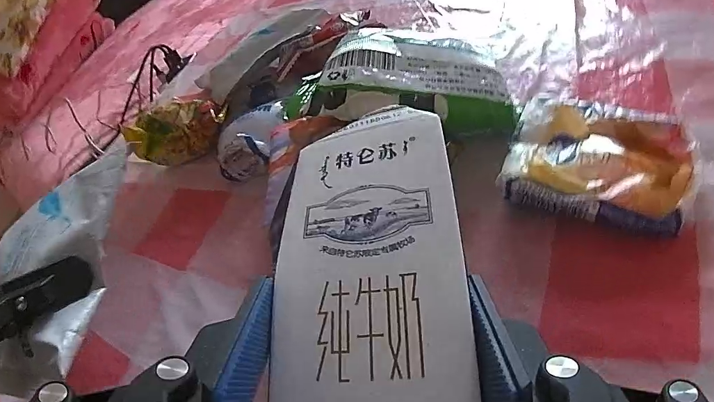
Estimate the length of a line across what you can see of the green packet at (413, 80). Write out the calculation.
Real size: about 8.4 cm
Edges: (323, 68), (508, 93)
Size in pixels = sqrt((508 - 323)^2 + (93 - 68)^2) = 187 px
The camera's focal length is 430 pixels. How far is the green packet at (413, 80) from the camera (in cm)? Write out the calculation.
Distance from the camera = focal length * real size / size in pixels = 430 * 8.4 / 187 = 19.3 cm
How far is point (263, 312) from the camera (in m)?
0.104
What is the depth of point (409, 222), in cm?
11.8
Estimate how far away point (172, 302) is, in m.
0.193
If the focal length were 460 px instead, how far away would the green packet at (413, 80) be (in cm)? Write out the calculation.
Distance from the camera = focal length * real size / size in pixels = 460 * 8.4 / 187 = 20.7 cm
